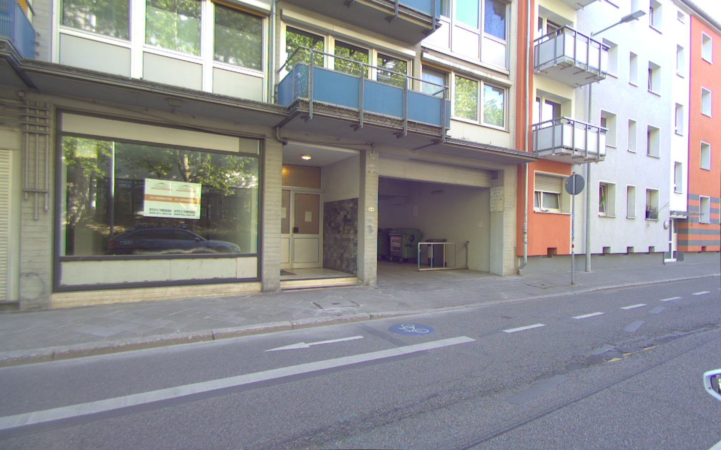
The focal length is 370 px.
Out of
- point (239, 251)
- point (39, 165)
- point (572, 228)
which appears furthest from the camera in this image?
point (572, 228)

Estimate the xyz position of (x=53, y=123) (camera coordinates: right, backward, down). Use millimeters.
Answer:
(-5322, -6343, -1727)

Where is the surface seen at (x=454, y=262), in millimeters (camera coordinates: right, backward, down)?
(3482, -14126, 1280)

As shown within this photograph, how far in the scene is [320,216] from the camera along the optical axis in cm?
1153

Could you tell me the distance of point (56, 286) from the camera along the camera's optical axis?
6453mm

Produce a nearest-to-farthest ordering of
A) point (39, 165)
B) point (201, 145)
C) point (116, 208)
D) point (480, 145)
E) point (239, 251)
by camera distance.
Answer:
point (39, 165)
point (201, 145)
point (239, 251)
point (480, 145)
point (116, 208)

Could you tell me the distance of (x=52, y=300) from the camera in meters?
6.42

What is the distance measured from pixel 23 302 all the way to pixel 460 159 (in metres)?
10.4

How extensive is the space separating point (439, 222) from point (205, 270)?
9.68m

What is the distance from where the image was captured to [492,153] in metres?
10.9

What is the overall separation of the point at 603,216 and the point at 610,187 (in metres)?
1.34

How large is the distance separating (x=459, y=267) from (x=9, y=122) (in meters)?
12.0

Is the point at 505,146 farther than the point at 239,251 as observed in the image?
Yes

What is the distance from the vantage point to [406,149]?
33.1 feet

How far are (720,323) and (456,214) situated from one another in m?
8.40

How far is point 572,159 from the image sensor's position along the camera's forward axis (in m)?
13.3

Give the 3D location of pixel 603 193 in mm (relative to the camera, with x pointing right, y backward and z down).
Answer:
(10065, -15477, -1392)

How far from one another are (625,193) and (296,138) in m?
15.2

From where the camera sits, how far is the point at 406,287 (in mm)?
9133

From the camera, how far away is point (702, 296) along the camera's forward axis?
897 centimetres

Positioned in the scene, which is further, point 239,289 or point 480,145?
point 480,145

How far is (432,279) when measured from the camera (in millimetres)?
10331
